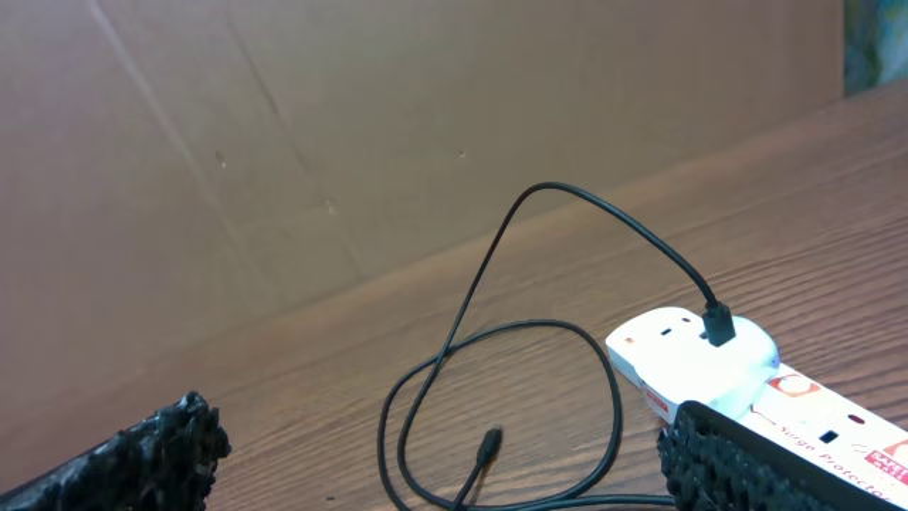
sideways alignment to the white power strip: right 0.172 m
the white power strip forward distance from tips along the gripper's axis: 0.103 m
